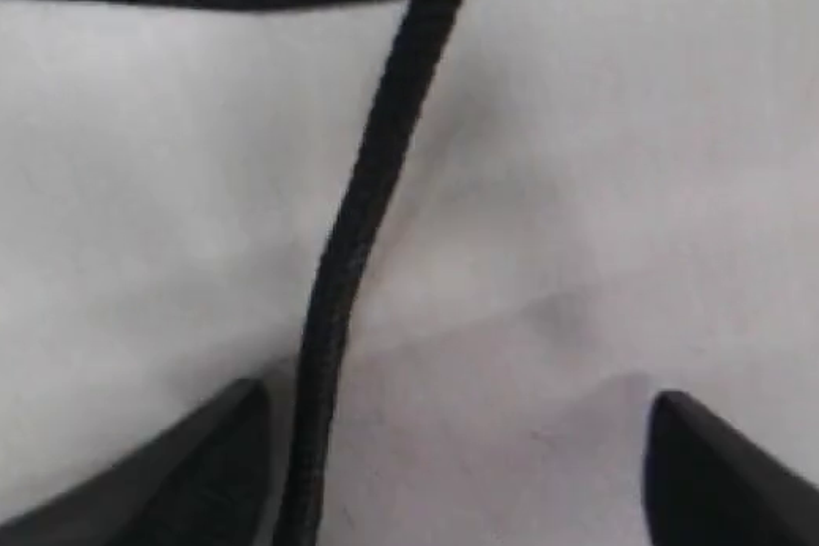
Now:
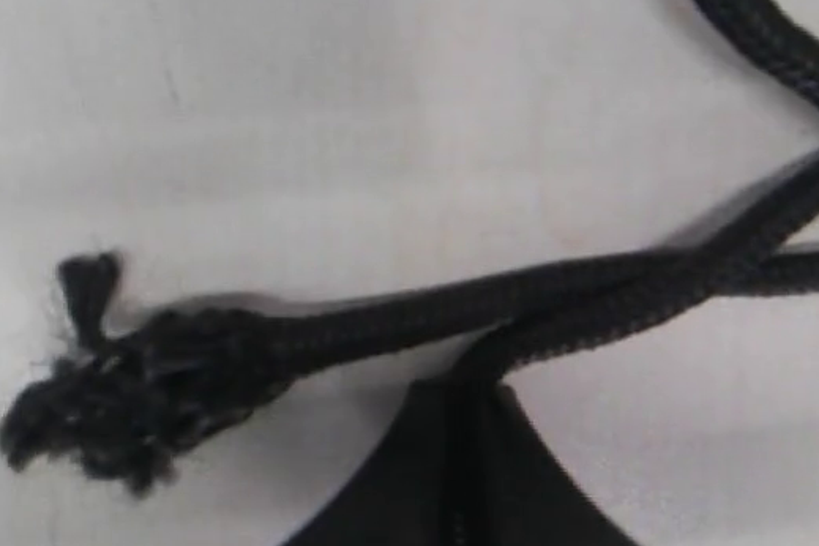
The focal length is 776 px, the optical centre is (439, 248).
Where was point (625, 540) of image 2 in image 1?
on the gripper
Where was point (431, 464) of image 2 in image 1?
on the gripper
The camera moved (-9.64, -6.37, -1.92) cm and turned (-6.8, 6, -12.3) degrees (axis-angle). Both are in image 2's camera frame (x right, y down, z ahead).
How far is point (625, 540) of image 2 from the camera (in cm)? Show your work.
Match in image 1: it moves with the camera, so can't triangulate
Depth ≈ 7.5 cm
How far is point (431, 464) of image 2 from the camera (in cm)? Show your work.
Match in image 1: it moves with the camera, so can't triangulate
Depth ≈ 9.2 cm
